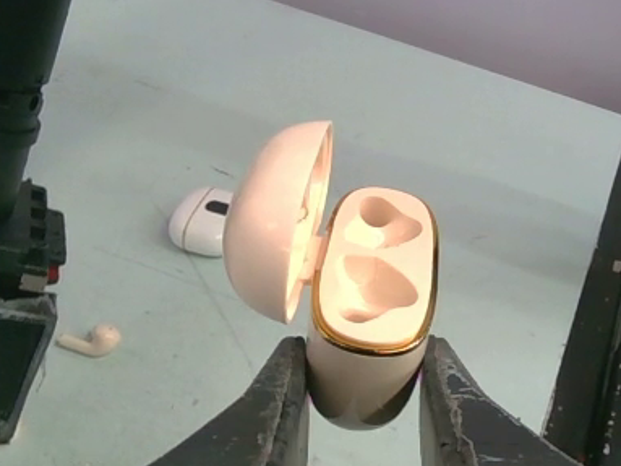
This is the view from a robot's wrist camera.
From this vantage point, how far off is pixel (349, 242) in m?
0.132
From this vantage point, how far off is pixel (33, 294) in m?
0.290
From this vantage point, how far off is pixel (579, 379) in m?
0.400
From this vantage point, how far off is pixel (352, 103) in m?
0.627
From this vantage point, how far off is pixel (594, 422) in m?
0.375
From this vantage point, how far off is pixel (605, 145) in m?
0.624
